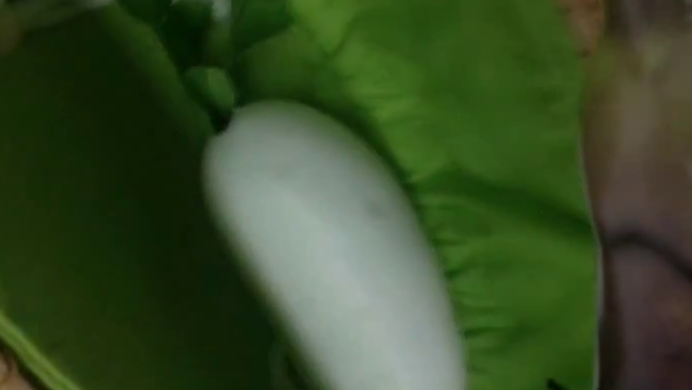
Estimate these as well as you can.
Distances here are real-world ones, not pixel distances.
The spot at x=32, y=209 and the spot at x=93, y=279 sit about 2.6 centimeters from each other.
From the viewpoint of this photo, the spot at x=564, y=117 is 26.1 centimeters away.
Straight-line distance, the spot at x=564, y=117 to the spot at x=144, y=214: 12.3 centimeters.
Relative to the camera, the spot at x=239, y=220 sits at a depth of 24.6 centimeters.
